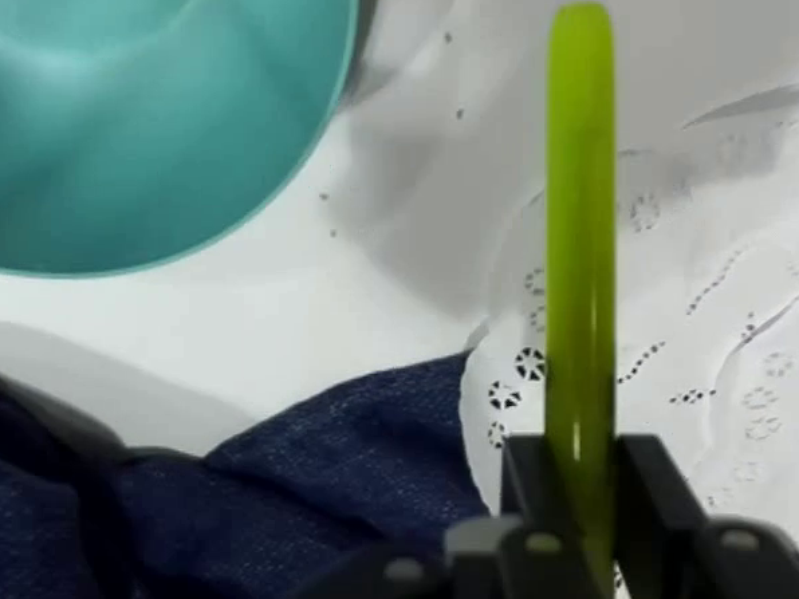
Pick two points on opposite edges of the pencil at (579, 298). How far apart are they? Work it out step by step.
True span ≈ 1.1 cm
Edge pixels: (546, 298), (616, 298)
Span in the image = 616 - 546 = 70 px
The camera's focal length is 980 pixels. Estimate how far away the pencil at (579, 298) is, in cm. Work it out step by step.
Depth = focal length · true span / span in the image = 980 · 1.1 / 70 = 15.4 cm
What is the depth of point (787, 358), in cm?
40.4
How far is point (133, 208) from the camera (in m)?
0.29
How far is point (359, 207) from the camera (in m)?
0.35
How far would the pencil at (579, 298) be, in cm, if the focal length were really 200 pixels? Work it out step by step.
Depth = focal length · true span / span in the image = 200 · 1.1 / 70 = 3.1 cm
